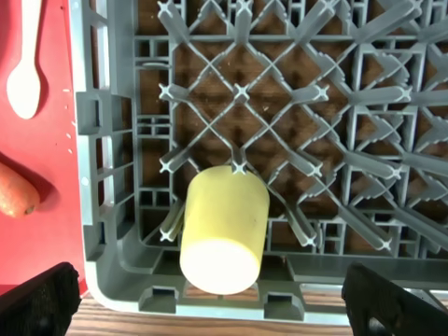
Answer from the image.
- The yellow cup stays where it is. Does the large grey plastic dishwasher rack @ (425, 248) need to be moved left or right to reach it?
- left
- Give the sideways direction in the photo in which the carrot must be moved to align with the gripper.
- right
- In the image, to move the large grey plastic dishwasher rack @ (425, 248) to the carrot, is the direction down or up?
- up
